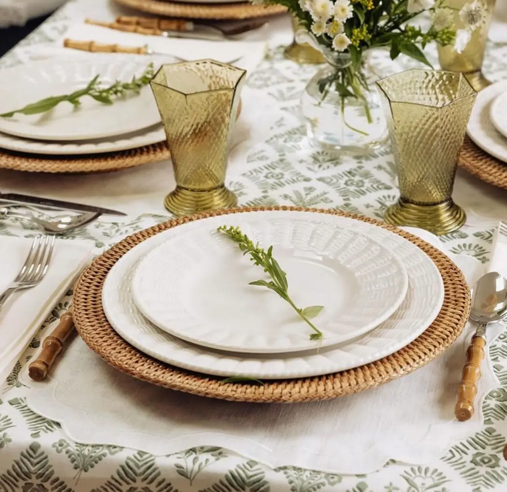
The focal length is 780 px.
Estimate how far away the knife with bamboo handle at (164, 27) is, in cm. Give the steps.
Edges: (86, 23), (260, 27)
Physical size ≈ 37.3 cm
Apparent size = √((260 - 86)² + (27 - 23)²) = 174 px
Distance from the camera = focal length × physical size / apparent size = 780 × 37.3 / 174 = 167.2 cm
